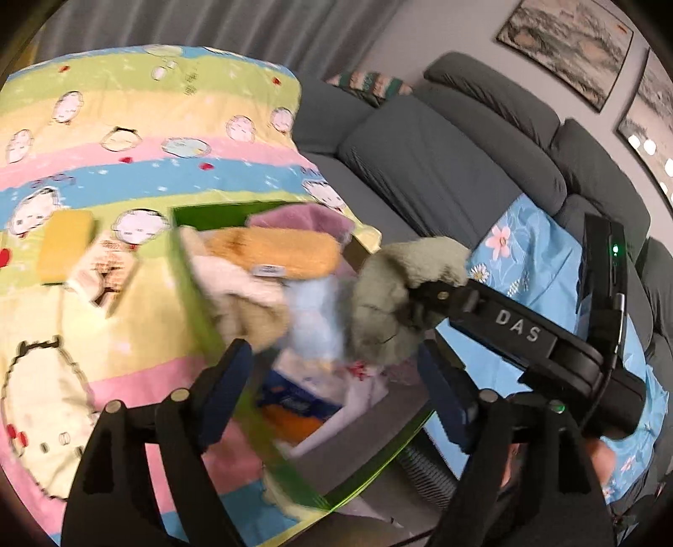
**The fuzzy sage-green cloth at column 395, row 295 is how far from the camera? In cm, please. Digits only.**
17.6

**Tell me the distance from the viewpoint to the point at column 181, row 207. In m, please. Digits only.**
0.211

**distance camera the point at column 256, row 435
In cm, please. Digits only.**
14.2

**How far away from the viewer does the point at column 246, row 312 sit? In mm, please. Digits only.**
172

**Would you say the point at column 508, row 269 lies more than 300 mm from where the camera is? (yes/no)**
yes

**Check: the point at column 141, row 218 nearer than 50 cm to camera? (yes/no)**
yes

